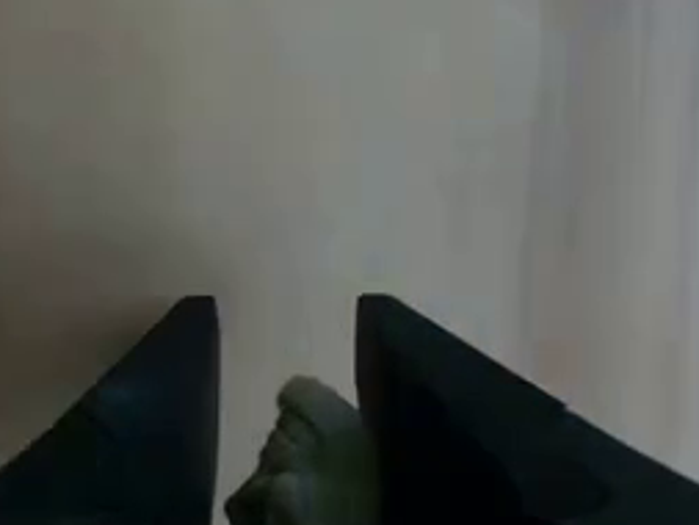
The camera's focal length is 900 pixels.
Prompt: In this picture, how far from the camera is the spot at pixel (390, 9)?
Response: 131mm

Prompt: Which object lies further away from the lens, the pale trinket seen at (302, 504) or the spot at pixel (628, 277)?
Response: The spot at pixel (628, 277)

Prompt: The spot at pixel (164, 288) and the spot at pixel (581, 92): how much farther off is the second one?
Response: 53mm

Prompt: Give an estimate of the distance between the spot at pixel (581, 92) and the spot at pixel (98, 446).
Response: 122mm

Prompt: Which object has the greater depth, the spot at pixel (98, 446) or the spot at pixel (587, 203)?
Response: The spot at pixel (587, 203)

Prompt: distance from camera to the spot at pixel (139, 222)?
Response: 108mm

